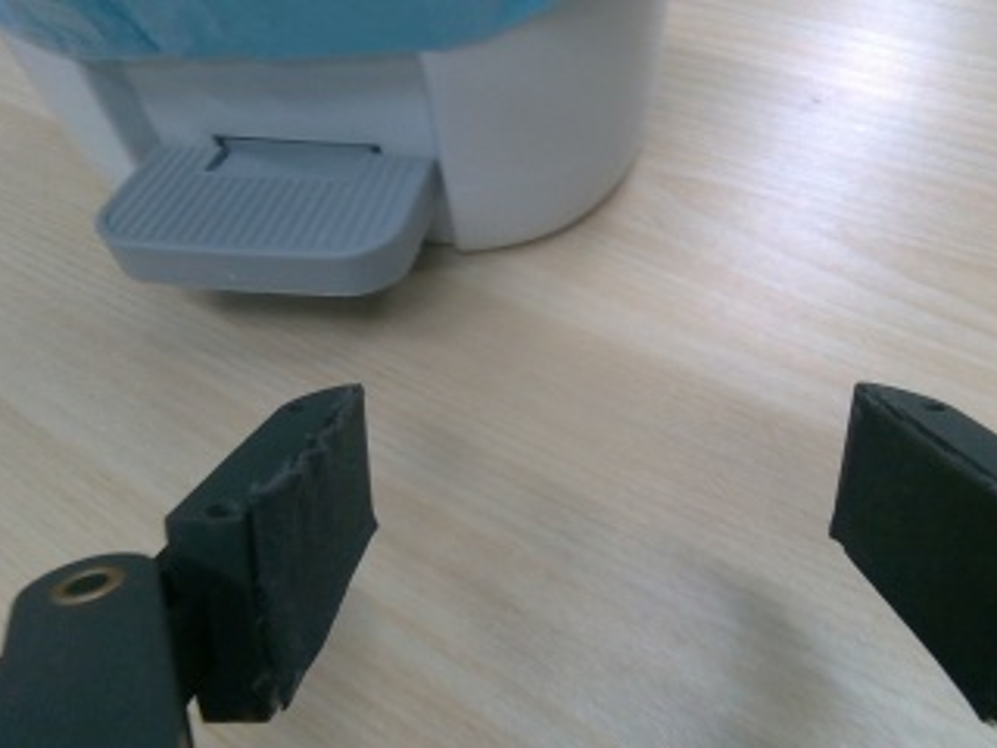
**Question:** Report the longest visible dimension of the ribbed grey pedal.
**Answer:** 70mm

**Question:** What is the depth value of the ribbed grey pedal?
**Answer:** 141mm

